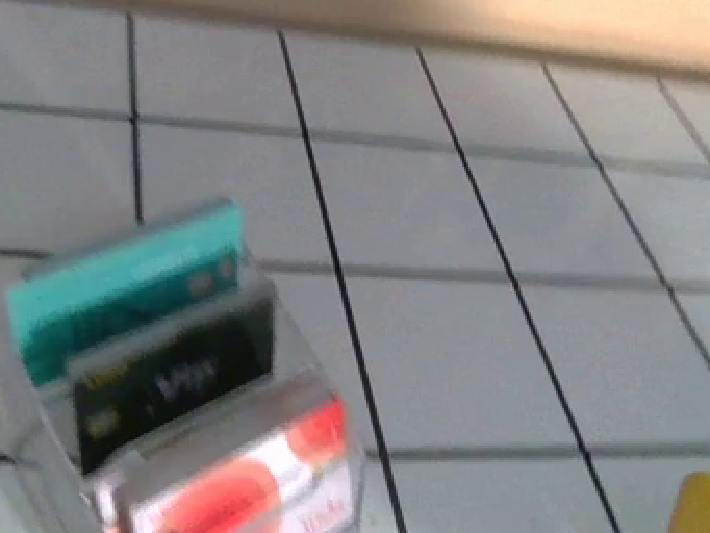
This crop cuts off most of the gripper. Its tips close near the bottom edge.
the black VIP card depth along approach from the jaw tips: 16.0 cm.
lateral correction for the black VIP card: Left.
